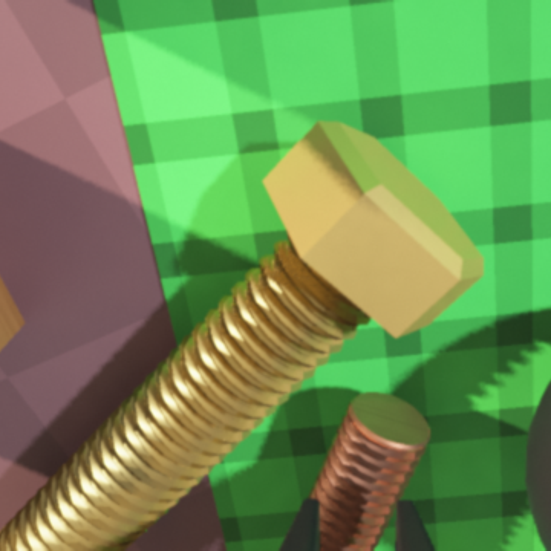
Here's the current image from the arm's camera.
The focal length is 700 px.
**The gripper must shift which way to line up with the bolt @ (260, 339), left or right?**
left

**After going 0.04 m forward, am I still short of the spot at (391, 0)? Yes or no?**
No

